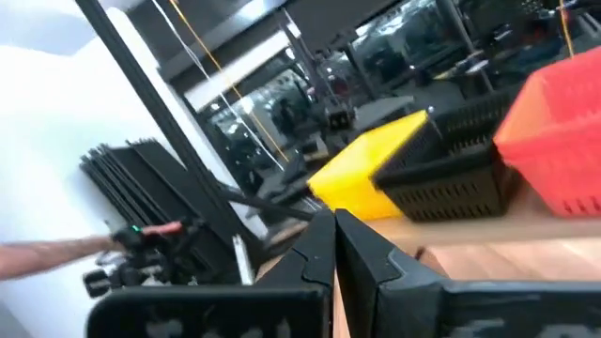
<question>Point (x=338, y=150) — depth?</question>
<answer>Roughly 60 cm.</answer>
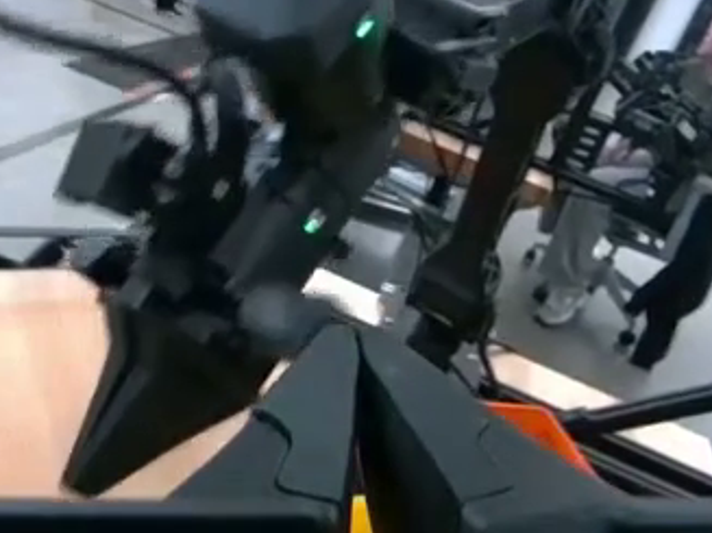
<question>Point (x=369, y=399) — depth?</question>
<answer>Roughly 9 cm.</answer>
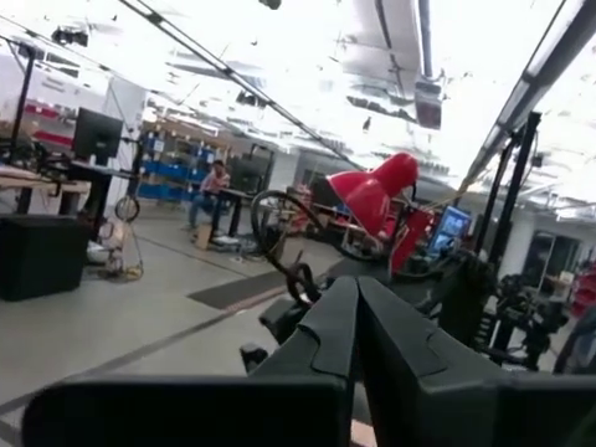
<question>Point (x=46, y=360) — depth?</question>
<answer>Roughly 238 cm.</answer>
